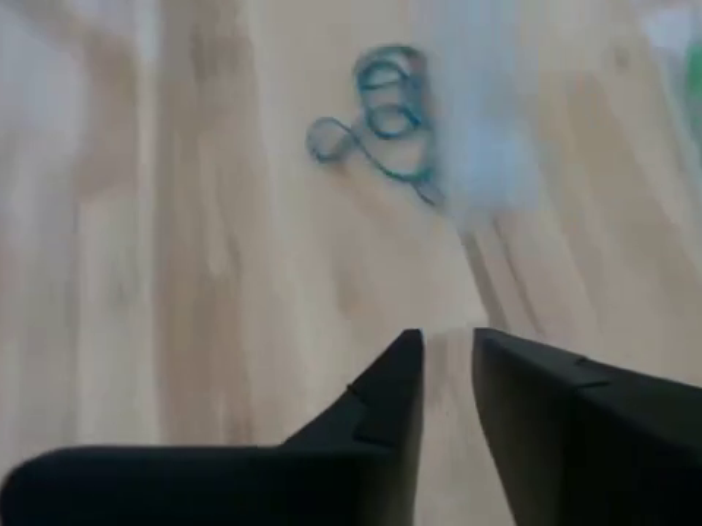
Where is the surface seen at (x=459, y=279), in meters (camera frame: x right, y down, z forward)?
(0.050, 0.008, 0.211)

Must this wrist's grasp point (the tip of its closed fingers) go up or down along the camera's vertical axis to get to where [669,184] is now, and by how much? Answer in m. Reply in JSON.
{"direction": "up", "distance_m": 0.053}

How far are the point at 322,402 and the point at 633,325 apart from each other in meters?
0.136

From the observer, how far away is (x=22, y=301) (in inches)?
11.98

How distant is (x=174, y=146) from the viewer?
0.306 metres

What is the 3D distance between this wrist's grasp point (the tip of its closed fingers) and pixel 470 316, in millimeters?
101

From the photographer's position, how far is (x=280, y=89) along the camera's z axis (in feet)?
0.954

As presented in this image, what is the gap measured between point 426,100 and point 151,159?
6.91 inches

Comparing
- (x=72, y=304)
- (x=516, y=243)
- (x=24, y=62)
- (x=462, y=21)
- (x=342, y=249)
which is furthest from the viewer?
(x=24, y=62)

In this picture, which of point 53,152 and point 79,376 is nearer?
point 79,376

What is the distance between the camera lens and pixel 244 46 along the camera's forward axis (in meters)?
0.316

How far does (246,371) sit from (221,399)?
0.058 feet

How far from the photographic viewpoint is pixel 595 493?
0.171 ft

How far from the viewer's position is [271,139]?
28.0cm

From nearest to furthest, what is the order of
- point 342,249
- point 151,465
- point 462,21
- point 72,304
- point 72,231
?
point 151,465
point 342,249
point 462,21
point 72,304
point 72,231

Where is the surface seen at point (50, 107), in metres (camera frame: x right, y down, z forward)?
(-0.216, -0.113, 0.365)

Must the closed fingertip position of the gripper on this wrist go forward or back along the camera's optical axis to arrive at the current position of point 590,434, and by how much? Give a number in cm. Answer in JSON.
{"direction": "back", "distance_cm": 4.8}

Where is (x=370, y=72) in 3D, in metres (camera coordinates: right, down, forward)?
(0.012, -0.109, 0.271)

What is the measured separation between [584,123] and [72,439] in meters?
0.300

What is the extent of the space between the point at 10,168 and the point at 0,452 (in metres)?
0.194

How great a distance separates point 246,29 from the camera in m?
0.321

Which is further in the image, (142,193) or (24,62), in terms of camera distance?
(24,62)

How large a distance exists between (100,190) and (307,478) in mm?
326

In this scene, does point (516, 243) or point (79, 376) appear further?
point (79, 376)

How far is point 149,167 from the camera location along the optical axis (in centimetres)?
30.7

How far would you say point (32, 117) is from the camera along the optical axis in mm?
368

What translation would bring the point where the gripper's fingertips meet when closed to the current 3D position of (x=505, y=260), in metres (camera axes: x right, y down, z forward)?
(0.047, -0.020, 0.099)
